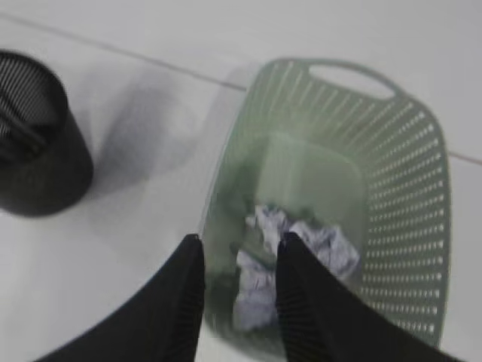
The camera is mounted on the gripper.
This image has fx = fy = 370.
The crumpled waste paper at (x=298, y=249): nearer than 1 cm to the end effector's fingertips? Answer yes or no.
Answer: No.
